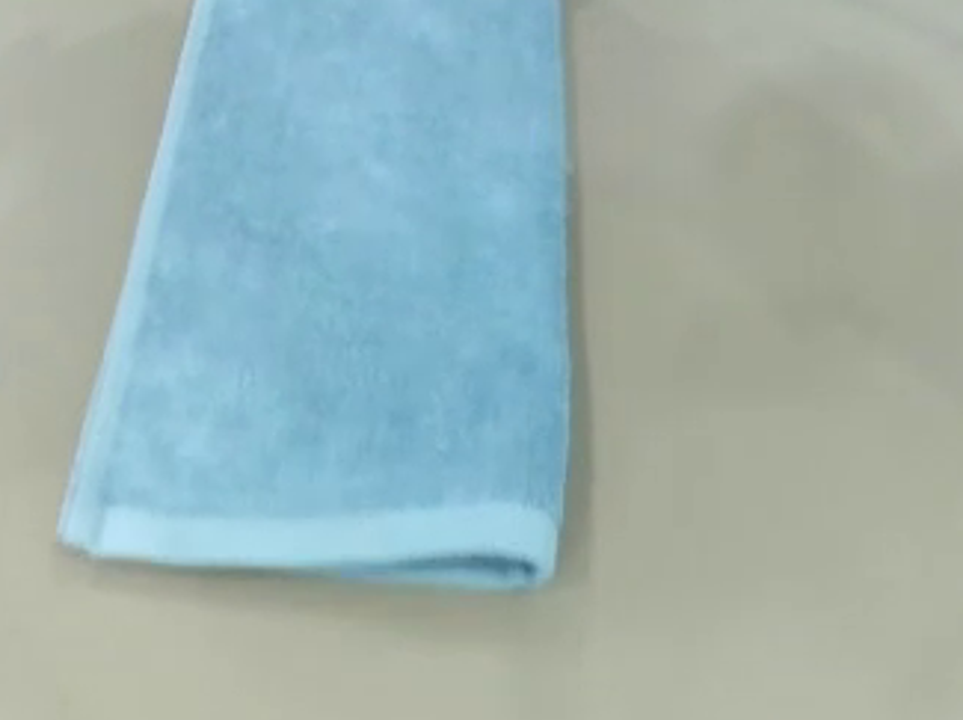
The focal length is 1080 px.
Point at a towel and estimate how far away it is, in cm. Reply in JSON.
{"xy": [333, 386], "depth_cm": 37.9}
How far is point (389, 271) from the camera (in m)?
0.40
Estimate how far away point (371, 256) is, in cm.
40.2
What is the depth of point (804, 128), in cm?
44.2
